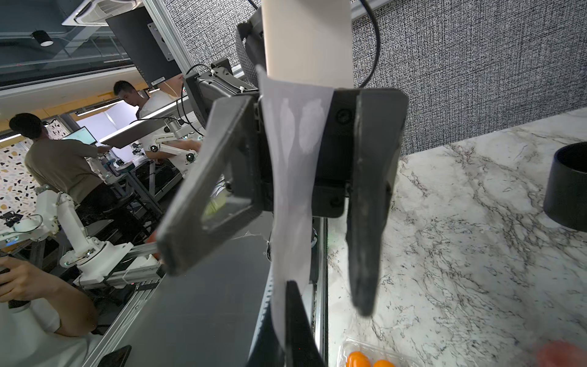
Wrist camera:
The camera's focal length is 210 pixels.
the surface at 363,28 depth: 55.7 cm.
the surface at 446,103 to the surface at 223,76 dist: 63.9 cm.
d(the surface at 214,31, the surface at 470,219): 77.8 cm.
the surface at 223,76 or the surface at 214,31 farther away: The surface at 214,31.
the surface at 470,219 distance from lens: 39.4 cm.
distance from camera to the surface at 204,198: 7.1 cm.
